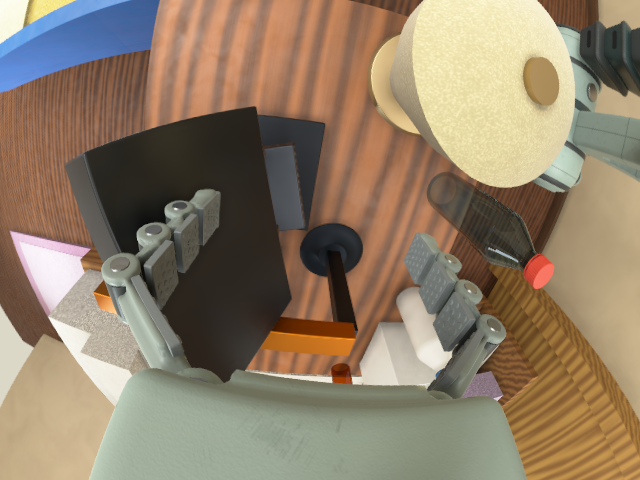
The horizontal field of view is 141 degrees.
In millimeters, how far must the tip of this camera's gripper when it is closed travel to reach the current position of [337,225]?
297

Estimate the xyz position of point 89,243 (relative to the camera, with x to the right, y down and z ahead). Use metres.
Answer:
(-1.520, 0.023, 1.248)

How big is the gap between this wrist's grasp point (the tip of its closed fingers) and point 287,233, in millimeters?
309

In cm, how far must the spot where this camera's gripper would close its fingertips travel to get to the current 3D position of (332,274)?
25.1

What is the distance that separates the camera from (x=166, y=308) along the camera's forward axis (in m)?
0.133

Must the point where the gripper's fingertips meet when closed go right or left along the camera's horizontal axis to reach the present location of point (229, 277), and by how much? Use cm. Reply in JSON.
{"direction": "left", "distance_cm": 6.8}

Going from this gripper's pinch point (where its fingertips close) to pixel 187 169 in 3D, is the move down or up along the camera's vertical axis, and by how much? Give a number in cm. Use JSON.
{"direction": "up", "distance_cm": 3.6}

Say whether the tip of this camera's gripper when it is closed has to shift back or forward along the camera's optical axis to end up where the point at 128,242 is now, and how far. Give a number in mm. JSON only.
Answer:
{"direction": "back", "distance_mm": 42}

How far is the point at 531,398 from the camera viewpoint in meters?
0.934

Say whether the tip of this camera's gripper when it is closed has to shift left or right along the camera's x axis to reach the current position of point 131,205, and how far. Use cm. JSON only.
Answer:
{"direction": "left", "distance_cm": 9.4}

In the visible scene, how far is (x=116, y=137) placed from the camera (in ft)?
3.187

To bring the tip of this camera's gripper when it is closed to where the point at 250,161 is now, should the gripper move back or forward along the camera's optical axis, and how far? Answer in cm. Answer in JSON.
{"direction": "forward", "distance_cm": 4.8}

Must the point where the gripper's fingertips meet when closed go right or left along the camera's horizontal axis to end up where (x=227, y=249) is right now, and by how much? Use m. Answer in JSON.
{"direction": "left", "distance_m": 0.067}

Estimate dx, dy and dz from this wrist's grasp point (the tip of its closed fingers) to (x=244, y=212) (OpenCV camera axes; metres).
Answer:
(-0.058, -0.015, 0.050)

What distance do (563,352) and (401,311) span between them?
1138mm

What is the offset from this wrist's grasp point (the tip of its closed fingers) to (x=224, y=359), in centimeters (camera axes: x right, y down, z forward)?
(-7.6, 10.3, 3.6)

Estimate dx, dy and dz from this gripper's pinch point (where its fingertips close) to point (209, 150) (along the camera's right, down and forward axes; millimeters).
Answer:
(-72, -52, 5)

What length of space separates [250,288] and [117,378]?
996mm

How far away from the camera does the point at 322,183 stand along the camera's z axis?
413 mm
